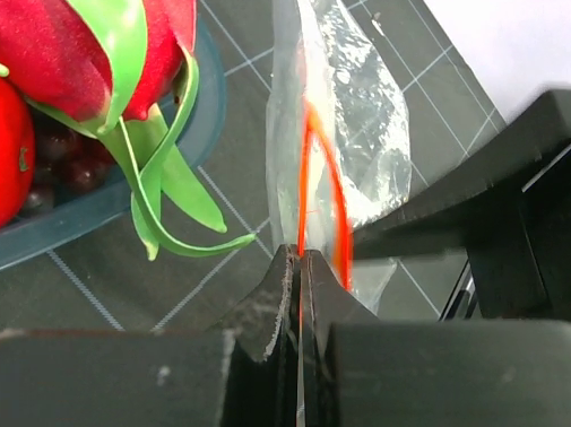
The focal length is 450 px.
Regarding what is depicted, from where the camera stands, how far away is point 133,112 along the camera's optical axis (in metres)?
0.18

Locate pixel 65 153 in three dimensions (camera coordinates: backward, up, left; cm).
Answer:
(-20.6, 2.8, 10.0)

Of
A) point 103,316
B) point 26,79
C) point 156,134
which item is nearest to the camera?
point 26,79

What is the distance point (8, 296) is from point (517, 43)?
0.66 metres

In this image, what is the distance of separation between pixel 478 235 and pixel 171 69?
0.15 meters

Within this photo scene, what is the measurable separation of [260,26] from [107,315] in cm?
27.6

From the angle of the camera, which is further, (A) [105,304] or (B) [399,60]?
(B) [399,60]

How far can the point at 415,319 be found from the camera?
1.282 feet

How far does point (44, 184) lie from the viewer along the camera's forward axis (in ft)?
0.72

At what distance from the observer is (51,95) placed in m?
0.16

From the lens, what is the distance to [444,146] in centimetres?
50.7

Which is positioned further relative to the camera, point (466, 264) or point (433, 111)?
point (433, 111)

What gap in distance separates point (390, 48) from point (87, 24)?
17.26 inches

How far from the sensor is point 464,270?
0.45m

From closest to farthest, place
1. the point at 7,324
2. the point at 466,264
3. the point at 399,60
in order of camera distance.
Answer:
1. the point at 7,324
2. the point at 466,264
3. the point at 399,60

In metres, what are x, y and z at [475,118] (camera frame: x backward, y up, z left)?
(-0.571, 0.127, -0.252)

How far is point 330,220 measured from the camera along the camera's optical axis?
5.94 inches

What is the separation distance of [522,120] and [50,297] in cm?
23.9

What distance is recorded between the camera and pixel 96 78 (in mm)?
152

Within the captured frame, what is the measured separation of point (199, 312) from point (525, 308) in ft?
0.62

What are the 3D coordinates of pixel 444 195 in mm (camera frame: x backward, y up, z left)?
(-171, 7, -62)

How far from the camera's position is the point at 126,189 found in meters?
0.20

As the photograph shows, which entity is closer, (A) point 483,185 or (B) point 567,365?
(B) point 567,365
